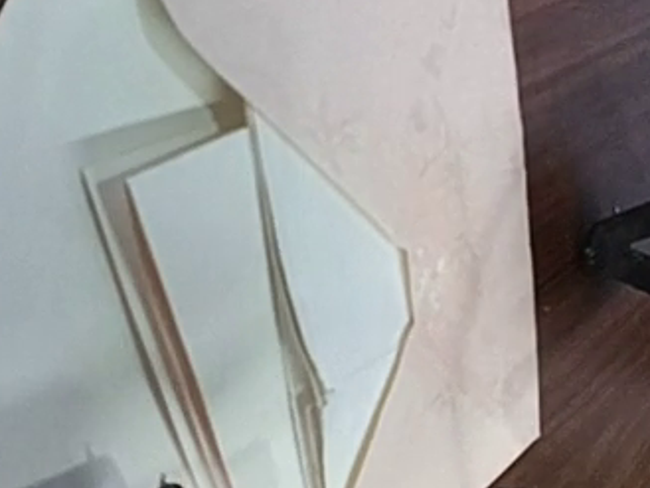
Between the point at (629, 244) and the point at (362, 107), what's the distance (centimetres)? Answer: About 12.0 centimetres
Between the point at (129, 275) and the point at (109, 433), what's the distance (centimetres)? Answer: About 2.9 centimetres
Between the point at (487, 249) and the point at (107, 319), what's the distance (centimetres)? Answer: About 10.6 centimetres
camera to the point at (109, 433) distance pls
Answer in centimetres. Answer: About 11.2 centimetres
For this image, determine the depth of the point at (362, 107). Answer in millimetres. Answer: About 141 millimetres
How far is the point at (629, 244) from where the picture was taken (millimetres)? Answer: About 208 millimetres
